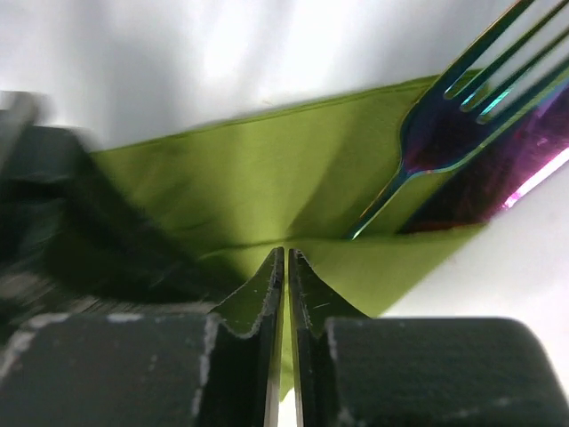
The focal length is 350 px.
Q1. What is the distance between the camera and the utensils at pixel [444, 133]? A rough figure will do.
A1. 4 in

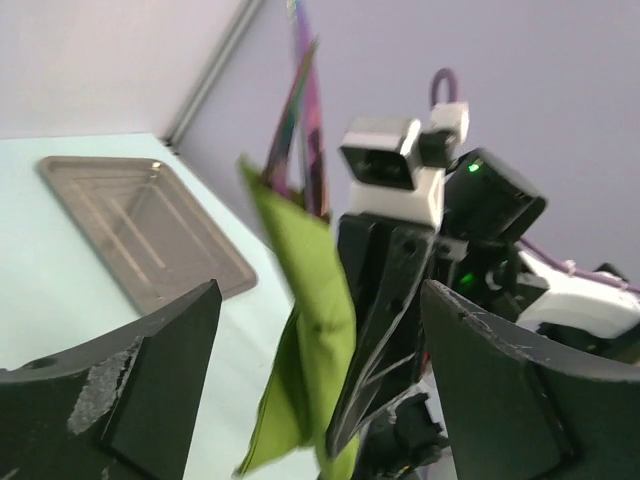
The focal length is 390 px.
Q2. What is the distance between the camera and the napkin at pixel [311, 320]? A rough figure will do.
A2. 6 in

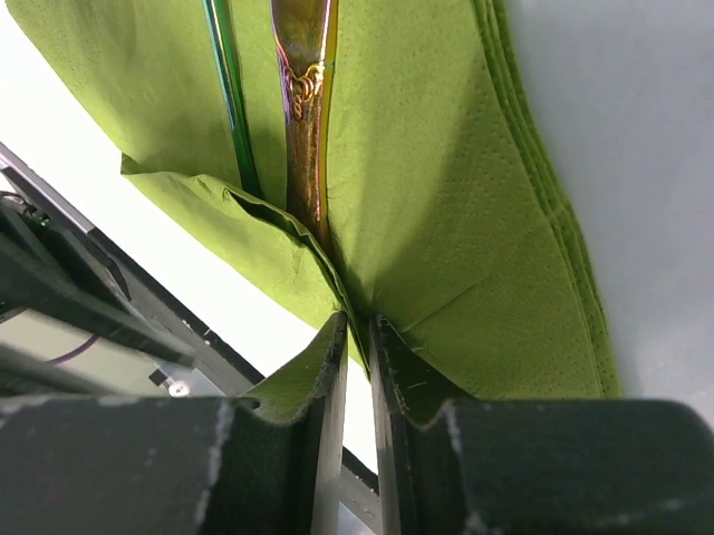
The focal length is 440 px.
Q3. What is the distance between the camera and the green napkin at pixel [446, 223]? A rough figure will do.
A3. 4 in

